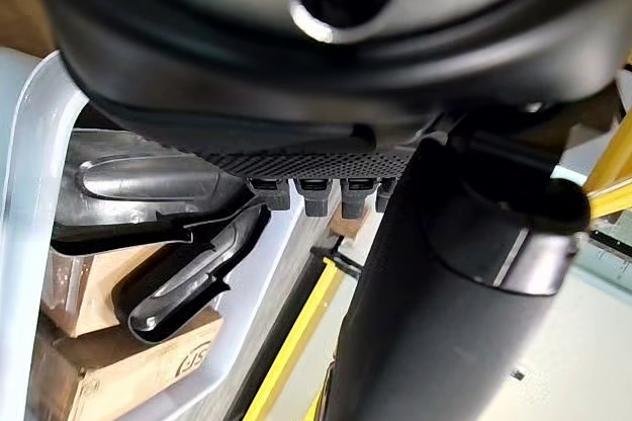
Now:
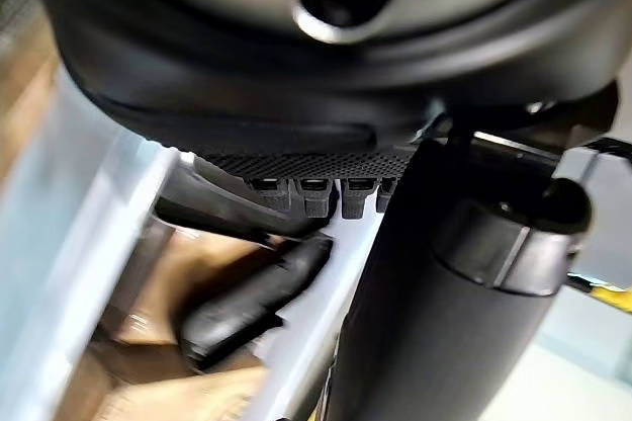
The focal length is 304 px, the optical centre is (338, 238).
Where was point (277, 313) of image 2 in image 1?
[224, 279]
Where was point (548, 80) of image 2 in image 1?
on the gripper
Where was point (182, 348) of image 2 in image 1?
[135, 328]
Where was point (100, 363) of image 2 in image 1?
[65, 358]
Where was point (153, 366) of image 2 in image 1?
[112, 349]
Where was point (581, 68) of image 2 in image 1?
on the gripper
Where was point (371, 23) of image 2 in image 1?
on the gripper
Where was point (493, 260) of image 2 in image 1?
on the gripper
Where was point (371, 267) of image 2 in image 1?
on the gripper
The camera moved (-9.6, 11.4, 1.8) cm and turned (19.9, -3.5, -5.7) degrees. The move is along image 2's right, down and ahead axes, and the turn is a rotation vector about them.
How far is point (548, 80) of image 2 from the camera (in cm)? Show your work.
Match in image 1: it moves with the camera, so can't triangulate
Estimated depth ~ 4.7 cm
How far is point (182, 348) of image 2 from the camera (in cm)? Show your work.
Match in image 1: (135, 328)
Lens distortion: small
Corrected for the turn = (135, 328) rotated by (-19.9, 3.5, 5.7) degrees = (115, 430)
Shift in y = 430 - 348 = 82 px
Pixels from centre = 430 - 238 = 192 px
Depth = (focal length * move down - pixels from centre * move ahead) / shift = (304 * 11.4 - 192 * 1.8) / 82 = (3465.6 - 345.6) / 82 = 3120 / 82 = 38.0 cm
